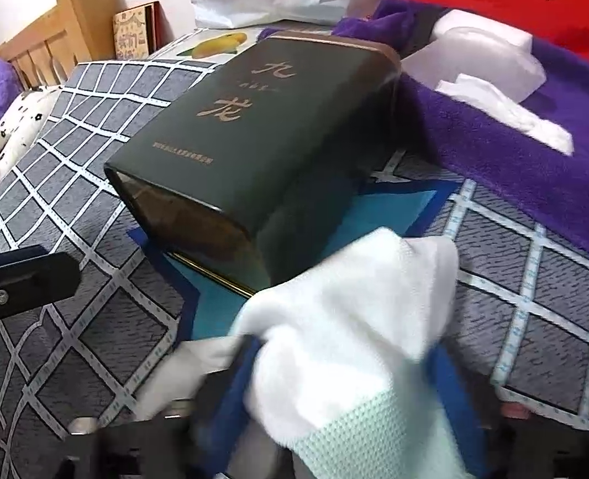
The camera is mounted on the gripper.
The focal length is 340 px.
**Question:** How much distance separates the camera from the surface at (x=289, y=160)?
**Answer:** ~10.2 centimetres

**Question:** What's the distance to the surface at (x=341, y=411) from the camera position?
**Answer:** ~7.9 centimetres

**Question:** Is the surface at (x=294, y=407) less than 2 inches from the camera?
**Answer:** no

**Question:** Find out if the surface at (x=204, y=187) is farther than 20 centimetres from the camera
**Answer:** no

